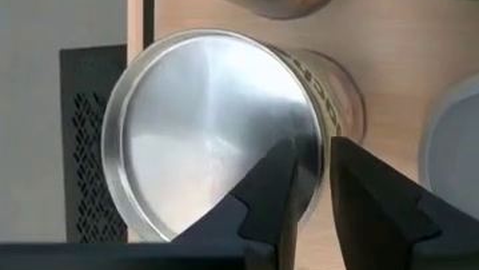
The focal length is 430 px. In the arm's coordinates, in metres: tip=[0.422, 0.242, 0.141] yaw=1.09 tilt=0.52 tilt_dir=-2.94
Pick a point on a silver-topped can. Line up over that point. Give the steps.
Silver-topped can: pixel (215, 131)
Where the gripper would land: (312, 156)
Error right in the picture ~ -0.026 m
Error up in the picture ~ 0.007 m
Picture right, in the arm's axes = (cos(yaw), sin(yaw)) = (cos(1.09), sin(1.09)) = (0.462, 0.887)
Picture up, in the arm's axes = (-sin(yaw), cos(yaw)) = (-0.887, 0.462)
Move = error right * picture right + error up * picture up = -0.026 * (0.462, 0.887) + 0.007 * (-0.887, 0.462) = (-0.018, -0.020) m
Target = tip + move = (0.422, 0.242) + (-0.018, -0.020) = (0.404, 0.222) m
Length of the move = sqrt((-0.018)**2 + (-0.020)**2) = 0.027 m
Lined up already (within 0.02 m)? 0.027 >= 0.02, so no
